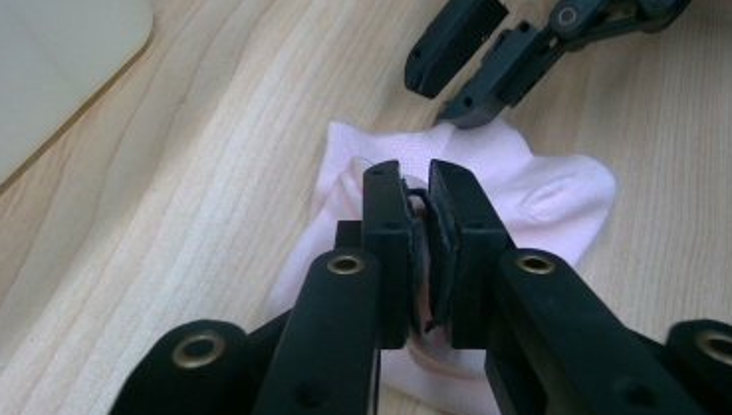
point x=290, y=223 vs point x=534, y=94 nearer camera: Point x=290, y=223
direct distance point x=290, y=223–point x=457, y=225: 8.4cm
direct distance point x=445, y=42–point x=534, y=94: 6.1cm
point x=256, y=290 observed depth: 14.2cm
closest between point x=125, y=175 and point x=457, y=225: Point x=457, y=225
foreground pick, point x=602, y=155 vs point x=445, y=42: Point x=445, y=42
